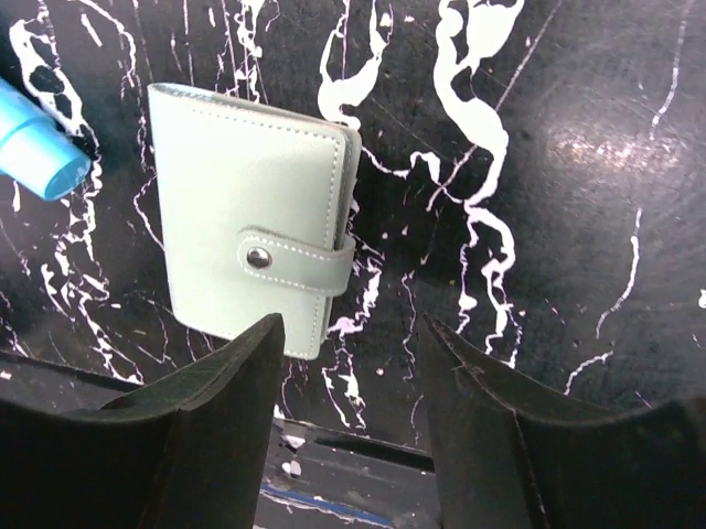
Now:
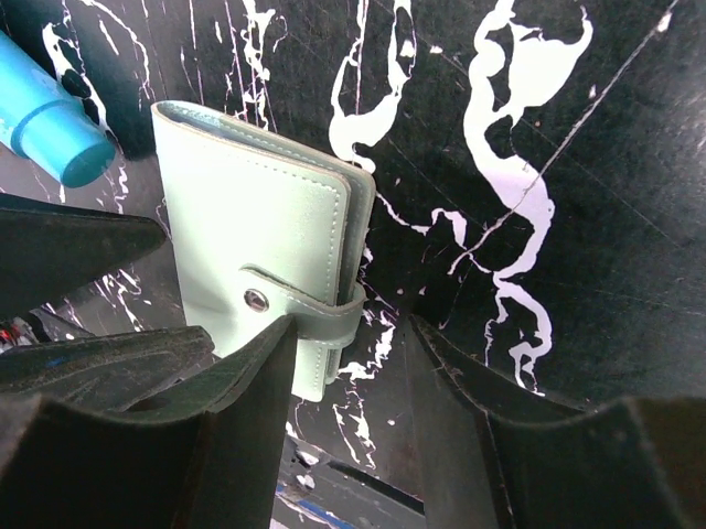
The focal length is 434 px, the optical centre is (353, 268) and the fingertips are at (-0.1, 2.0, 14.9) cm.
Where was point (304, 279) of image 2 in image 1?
[305, 229]
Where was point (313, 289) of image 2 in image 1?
[314, 237]
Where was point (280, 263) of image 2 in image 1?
[282, 219]
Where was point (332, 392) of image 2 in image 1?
[323, 353]
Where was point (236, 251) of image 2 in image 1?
[237, 214]
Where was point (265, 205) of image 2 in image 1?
[268, 163]
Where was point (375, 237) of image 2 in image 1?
[361, 189]
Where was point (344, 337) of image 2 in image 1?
[341, 283]
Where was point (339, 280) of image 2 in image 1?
[336, 226]
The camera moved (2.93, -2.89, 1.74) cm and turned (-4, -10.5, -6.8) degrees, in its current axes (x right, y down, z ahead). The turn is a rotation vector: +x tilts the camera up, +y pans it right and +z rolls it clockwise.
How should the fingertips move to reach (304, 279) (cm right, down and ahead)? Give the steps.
In image 1: (305, 229)
Lens distortion: small
With the camera's turn undone = (305, 229) rotated by (4, 10.5, 6.8) degrees = (391, 198)
Parallax in x = 391 - 304 = 87 px
Pixels from centre = 391 - 353 = 38 px
Depth = (focal length * move right - pixels from centre * move ahead) / parallax = (434 * 2.93 - 38 * 1.74) / 87 = (1271.62 - 66.12) / 87 = 1205.5 / 87 = 13.9 cm
Right of the camera = (x - centre x) * depth / focal length = (304 - 353) * 13.9 / 434 = -1.6 cm
Down from the camera = (y - centre y) * depth / focal length = (279 - 268) * 13.9 / 434 = 0.4 cm
From the fingertips = (right, down, depth) - fingertips = (-1.6, 0.4, 13.9) - (-0.1, 2.0, 14.9) = (-1.5, -1.6, -1.0) cm
Between the fingers? no
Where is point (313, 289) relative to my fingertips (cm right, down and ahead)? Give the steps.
In image 1: (314, 237)
Lens distortion: small
With the camera's turn undone = (314, 237) rotated by (4, 10.5, 6.8) degrees = (399, 207)
Parallax in x = 399 - 313 = 86 px
Pixels from centre = 399 - 353 = 46 px
Depth = (focal length * move right - pixels from centre * move ahead) / parallax = (434 * 2.93 - 46 * 1.74) / 86 = (1271.62 - 80.04) / 86 = 1191.58 / 86 = 13.9 cm
Right of the camera = (x - centre x) * depth / focal length = (313 - 353) * 13.9 / 434 = -1.3 cm
Down from the camera = (y - centre y) * depth / focal length = (289 - 268) * 13.9 / 434 = 0.7 cm
From the fingertips = (right, down, depth) - fingertips = (-1.3, 0.7, 13.9) - (-0.1, 2.0, 14.9) = (-1.2, -1.3, -1.0) cm
Between the fingers? maybe
